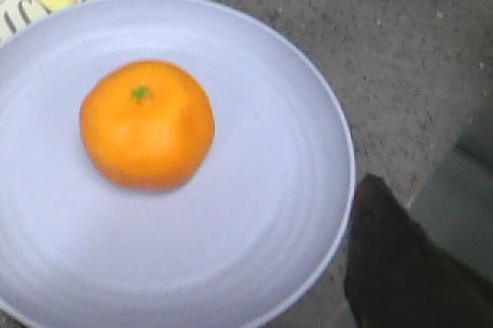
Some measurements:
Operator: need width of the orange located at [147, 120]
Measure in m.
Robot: 0.070 m.
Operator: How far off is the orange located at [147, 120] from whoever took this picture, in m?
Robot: 0.288 m.
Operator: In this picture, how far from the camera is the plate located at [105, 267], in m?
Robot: 0.306 m.
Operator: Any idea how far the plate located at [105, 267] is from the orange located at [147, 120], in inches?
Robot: 3.2 in.
